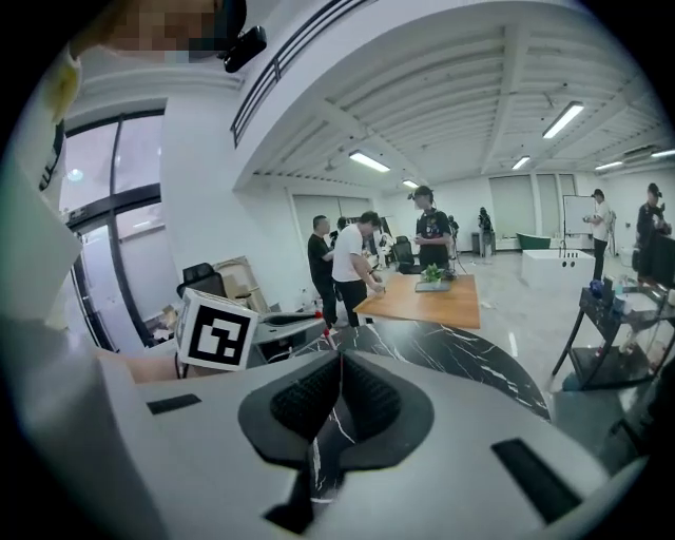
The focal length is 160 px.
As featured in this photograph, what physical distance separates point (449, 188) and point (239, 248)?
6.662 meters

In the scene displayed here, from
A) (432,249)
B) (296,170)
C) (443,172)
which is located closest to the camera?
(432,249)

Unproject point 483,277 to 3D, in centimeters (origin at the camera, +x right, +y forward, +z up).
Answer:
(338.2, 304.3, -18.4)

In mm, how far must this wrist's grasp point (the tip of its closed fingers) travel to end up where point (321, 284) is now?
2393

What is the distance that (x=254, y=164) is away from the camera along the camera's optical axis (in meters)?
1.863

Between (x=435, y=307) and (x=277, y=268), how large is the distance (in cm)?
291.1

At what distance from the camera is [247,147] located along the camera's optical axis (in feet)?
5.438

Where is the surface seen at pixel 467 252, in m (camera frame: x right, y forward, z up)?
(4.693, 4.989, 0.652)

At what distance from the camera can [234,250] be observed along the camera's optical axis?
2553 millimetres

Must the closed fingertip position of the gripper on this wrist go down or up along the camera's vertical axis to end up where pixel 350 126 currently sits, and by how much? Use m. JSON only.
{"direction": "up", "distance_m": 1.976}

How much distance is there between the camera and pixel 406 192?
5494mm

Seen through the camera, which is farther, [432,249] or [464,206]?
[464,206]

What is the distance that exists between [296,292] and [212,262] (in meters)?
1.828

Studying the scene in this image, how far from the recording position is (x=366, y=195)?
546.0cm

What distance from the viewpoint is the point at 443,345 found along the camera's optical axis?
0.498 metres

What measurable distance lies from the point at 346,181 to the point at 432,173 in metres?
2.973

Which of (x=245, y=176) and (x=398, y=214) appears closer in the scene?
(x=245, y=176)

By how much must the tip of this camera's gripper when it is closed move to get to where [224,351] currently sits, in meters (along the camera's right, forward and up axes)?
(-0.116, 0.029, -0.033)

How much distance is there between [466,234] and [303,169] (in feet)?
18.800

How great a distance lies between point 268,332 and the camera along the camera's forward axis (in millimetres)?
193

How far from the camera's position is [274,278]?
312.9 cm

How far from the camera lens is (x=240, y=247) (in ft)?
8.652

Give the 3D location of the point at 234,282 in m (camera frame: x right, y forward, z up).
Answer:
(-1.843, 2.463, -0.208)

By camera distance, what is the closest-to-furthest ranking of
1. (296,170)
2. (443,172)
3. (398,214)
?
(296,170), (443,172), (398,214)

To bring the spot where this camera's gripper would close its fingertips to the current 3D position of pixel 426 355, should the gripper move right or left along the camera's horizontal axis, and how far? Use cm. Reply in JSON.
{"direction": "right", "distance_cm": 30.5}

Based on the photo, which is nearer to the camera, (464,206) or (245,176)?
(245,176)

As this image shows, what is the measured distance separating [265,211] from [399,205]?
497.7 centimetres
